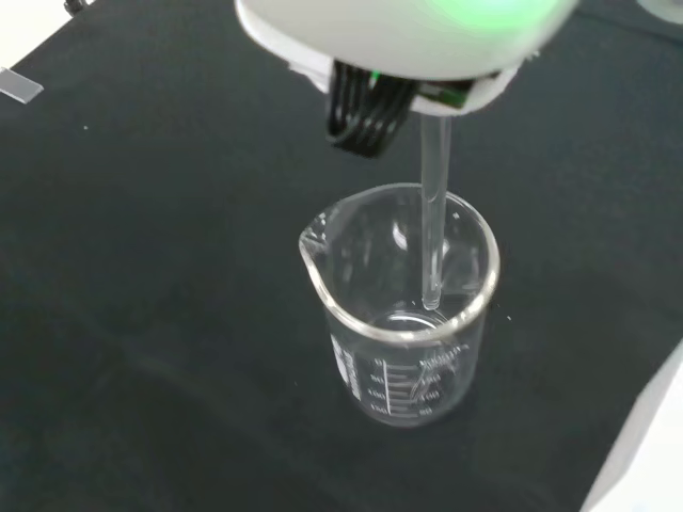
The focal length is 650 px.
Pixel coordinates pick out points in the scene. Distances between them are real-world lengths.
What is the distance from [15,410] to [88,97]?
0.23m

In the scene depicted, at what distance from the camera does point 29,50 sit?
48.9cm

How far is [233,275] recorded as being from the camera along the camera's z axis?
1.165 feet

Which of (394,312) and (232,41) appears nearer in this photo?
(394,312)

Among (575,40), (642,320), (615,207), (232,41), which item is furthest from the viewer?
(232,41)

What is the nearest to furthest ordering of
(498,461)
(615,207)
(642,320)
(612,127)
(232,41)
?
1. (498,461)
2. (642,320)
3. (615,207)
4. (612,127)
5. (232,41)

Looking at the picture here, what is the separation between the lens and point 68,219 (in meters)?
0.39

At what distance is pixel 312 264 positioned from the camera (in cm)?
23.6

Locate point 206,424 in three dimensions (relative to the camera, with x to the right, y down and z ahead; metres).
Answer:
(-0.065, 0.079, 0.308)

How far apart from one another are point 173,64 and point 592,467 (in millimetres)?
368

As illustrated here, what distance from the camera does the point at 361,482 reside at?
0.29 meters

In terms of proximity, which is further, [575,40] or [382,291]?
[575,40]

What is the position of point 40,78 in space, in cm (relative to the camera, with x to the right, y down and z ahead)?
(-21.6, -12.7, 46.7)

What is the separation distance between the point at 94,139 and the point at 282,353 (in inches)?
8.18

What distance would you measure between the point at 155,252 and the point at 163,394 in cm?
8.8

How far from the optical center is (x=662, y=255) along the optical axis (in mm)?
337

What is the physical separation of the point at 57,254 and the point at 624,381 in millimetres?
307

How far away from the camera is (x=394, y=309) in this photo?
30.4cm

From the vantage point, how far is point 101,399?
0.32 meters

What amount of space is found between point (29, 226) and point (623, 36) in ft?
1.29

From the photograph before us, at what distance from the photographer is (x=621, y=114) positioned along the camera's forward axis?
1.296 feet

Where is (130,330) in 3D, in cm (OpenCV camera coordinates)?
(-11.1, 3.8, 34.1)

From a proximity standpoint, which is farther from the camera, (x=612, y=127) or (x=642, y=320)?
(x=612, y=127)
